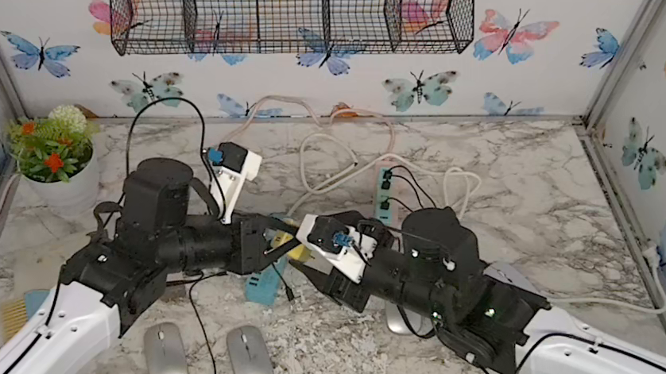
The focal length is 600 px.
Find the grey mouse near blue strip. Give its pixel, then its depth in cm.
(252, 364), 88.9 cm
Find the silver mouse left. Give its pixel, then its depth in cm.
(164, 345), 90.9 cm
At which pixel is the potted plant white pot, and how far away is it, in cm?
(44, 194), 102.5 cm
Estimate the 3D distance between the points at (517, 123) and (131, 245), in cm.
92.1
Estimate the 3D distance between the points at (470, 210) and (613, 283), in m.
0.26
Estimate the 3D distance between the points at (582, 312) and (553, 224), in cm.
17.1
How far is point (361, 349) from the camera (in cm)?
92.5
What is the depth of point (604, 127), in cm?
124.9
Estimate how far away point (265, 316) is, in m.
0.96
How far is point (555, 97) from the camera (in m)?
1.24
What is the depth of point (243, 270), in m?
0.65
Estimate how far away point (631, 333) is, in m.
0.94
